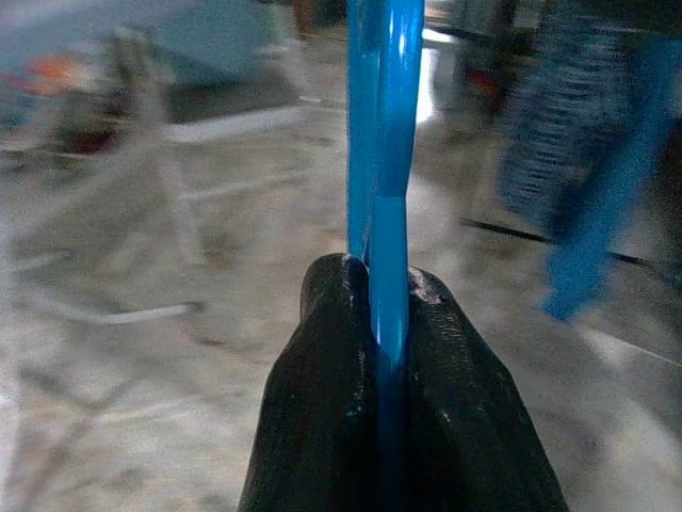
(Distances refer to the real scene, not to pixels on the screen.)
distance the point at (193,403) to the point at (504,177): 76.2 centimeters.
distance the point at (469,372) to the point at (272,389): 2.8 centimeters.
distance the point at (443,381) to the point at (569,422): 98.7 centimeters.
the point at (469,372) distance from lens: 6.1 centimeters.
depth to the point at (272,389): 6.3 centimeters.
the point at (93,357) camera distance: 95.7 centimeters.
